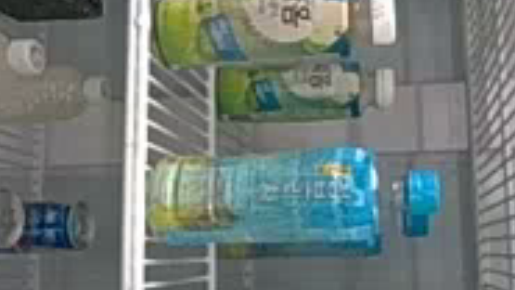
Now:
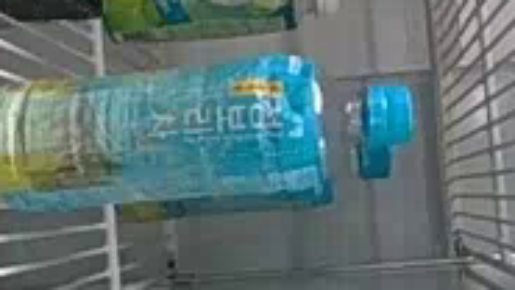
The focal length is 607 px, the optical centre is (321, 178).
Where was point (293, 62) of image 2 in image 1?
[358, 153]
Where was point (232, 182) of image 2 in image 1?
[313, 232]
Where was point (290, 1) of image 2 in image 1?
[356, 97]
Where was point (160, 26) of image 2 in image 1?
[257, 111]
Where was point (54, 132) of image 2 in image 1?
[198, 192]
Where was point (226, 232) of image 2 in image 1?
[292, 273]
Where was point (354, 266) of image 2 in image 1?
out of view
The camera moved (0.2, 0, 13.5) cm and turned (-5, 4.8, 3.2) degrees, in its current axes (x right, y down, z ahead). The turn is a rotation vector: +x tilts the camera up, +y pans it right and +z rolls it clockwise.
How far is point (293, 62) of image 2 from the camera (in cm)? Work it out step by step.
Same point in image 1: (358, 153)
Lens distortion: small
With the camera's turn undone = (358, 153) rotated by (5, -4.8, -3.2) degrees = (304, 99)
Disparity in y = 99 − 62 = 37 px
Pixels from centre = 99 − 178 = -79 px
Depth = (focal length × move down − pixels from centre × move ahead) ÷ disparity = (607 × 0 − (-79) × 13.5) ÷ 37 = (0 − (-1066.5)) ÷ 37 = 1066.5 ÷ 37 = 28.8 cm
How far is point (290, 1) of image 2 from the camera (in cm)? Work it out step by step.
Same point in image 1: (356, 97)
Lens distortion: small
With the camera's turn undone = (356, 97) rotated by (5, -4.8, -3.2) degrees = (299, 42)
Disparity in y = 42 − 1 = 41 px
Pixels from centre = 42 − 178 = -136 px
Depth = (focal length × move down − pixels from centre × move ahead) ÷ disparity = (607 × 0 − (-136) × 13.5) ÷ 41 = (0 − (-1836)) ÷ 41 = 1836 ÷ 41 = 44.8 cm
